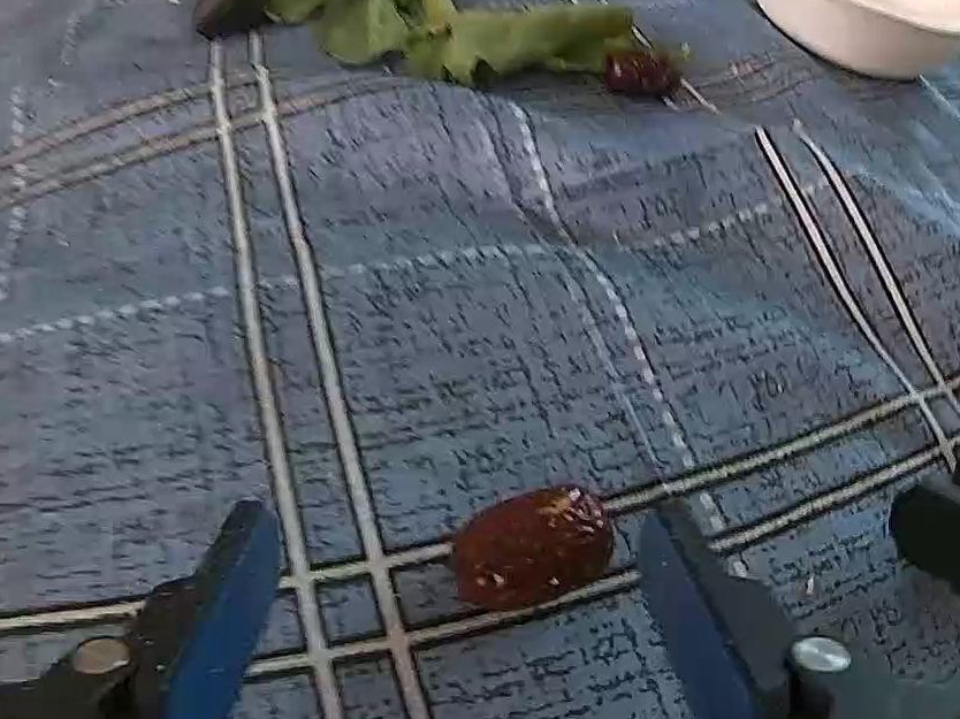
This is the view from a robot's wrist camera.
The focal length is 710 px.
I'm curious how long the wrinkled red date at (x=531, y=548) is.
Options: 29 millimetres | 63 millimetres
29 millimetres

